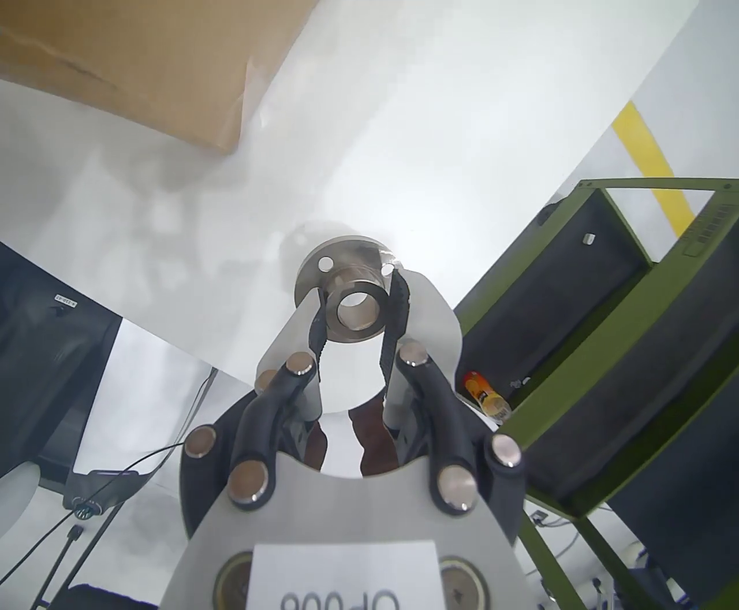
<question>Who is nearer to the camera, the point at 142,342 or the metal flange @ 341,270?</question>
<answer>The metal flange @ 341,270.</answer>
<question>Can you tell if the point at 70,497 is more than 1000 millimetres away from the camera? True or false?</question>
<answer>False.</answer>
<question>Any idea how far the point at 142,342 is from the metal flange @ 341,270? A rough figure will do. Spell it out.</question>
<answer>Four hundred ninety-one millimetres.</answer>
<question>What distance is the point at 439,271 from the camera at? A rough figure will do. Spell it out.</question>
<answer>One hundred seventy-nine millimetres.</answer>
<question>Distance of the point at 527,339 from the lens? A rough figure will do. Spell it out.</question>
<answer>Eight hundred thirty-four millimetres.</answer>
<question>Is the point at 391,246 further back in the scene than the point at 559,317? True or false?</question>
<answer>False.</answer>
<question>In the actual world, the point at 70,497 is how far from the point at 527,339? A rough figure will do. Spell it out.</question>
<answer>One thousand one hundred ninety-six millimetres.</answer>
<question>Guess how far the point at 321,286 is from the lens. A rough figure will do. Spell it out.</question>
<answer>One hundred twenty-eight millimetres.</answer>
